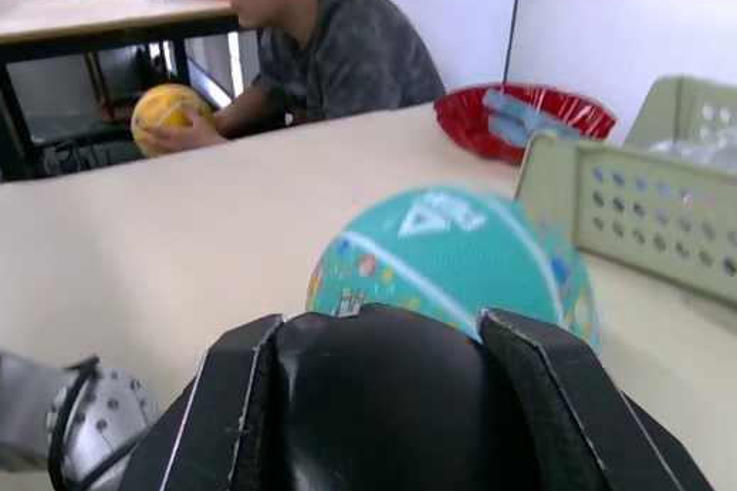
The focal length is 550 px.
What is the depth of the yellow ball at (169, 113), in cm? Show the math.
Physical size: about 17.7 cm
Edge pixels: (132, 133), (199, 97)
Apparent size = sqrt((199 - 132)^2 + (133 - 97)^2) = 76 px
Depth = focal length * physical size / apparent size = 550 * 17.7 / 76 = 128.1 cm
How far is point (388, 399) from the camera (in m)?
0.07
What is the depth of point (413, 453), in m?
0.07
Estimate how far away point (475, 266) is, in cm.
27.8
